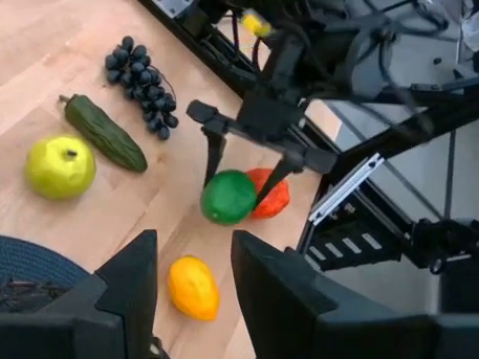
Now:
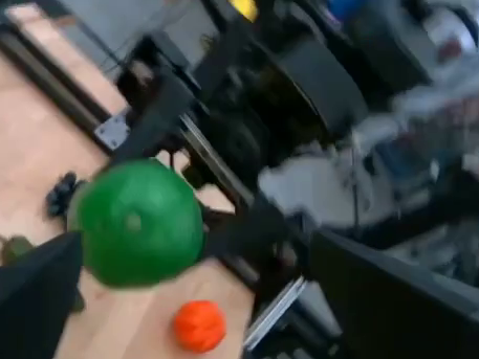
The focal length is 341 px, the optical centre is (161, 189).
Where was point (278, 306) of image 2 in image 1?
[345, 185]
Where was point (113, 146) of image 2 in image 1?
[172, 13]
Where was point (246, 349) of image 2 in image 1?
[311, 223]
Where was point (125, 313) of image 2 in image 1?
[186, 177]
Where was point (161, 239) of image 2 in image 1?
moved
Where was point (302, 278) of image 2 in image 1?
[378, 153]
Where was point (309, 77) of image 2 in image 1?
out of view
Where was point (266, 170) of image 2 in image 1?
moved
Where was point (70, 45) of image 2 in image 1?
out of view
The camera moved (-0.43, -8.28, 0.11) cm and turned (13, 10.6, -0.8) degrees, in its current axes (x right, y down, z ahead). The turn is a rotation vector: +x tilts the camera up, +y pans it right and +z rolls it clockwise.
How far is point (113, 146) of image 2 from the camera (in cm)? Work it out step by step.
In image 1: (172, 13)
Lens distortion: small
Without the rotation = (172, 13) rotated by (-13, -10.6, 0.8) degrees = (112, 101)
Shift in y = 101 − 146 = -45 px
Pixels from centre = 101 − 189 = -88 px
Depth = (focal length × move down − pixels from centre × move ahead) ÷ shift = (341 × (-8.28) − (-88) × 0.11) ÷ (-45) = (-2823.48 − (-9.68)) ÷ (-45) = -2813.8 ÷ (-45) = 62.5 cm
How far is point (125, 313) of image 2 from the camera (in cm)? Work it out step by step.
In image 1: (186, 177)
Lens distortion: small
Without the rotation = (186, 177) rotated by (-13, -10.6, 0.8) degrees = (122, 255)
Shift in y = 255 − 313 = -58 px
Pixels from centre = 255 − 189 = 66 px
Depth = (focal length × move down − pixels from centre × move ahead) ÷ shift = (341 × (-8.28) − 66 × 0.11) ÷ (-58) = (-2823.48 − 7.26) ÷ (-58) = -2830.74 ÷ (-58) = 48.8 cm
